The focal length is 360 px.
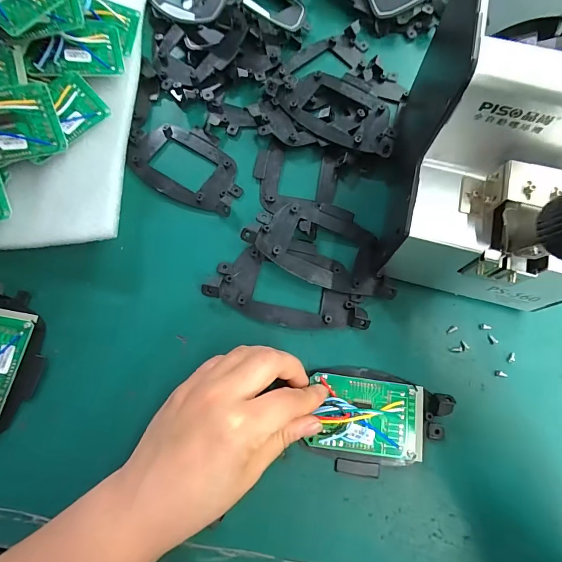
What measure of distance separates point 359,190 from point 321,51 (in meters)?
0.159

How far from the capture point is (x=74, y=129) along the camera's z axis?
294mm

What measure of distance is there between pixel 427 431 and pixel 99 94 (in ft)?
1.222

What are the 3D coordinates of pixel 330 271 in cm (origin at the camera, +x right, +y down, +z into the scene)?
(4.0, -0.8, 28.8)

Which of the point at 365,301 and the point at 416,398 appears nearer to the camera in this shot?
the point at 416,398

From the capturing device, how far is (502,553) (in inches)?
9.30

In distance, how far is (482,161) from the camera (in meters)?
0.222

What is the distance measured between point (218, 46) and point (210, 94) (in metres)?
0.051

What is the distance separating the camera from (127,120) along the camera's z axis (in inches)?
12.04

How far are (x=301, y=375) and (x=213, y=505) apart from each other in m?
0.091

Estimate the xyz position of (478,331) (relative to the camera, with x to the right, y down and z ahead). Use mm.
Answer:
(153, 39, 279)

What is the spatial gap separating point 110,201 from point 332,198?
0.594 feet

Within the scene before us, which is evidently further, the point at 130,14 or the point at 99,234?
the point at 130,14

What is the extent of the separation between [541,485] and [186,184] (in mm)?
349

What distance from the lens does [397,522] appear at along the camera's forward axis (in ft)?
0.795

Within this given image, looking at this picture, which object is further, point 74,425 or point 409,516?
point 74,425

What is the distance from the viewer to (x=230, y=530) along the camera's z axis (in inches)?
9.34

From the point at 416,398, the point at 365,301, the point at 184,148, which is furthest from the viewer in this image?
the point at 184,148

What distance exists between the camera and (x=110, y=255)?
0.283 metres

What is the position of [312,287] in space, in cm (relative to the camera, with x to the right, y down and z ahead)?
(2.5, 0.5, 28.6)

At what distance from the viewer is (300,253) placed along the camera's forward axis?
29.0 cm

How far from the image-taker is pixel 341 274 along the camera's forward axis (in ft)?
0.944

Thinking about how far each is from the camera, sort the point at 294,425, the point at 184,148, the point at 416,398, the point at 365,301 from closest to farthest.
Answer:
1. the point at 294,425
2. the point at 416,398
3. the point at 365,301
4. the point at 184,148
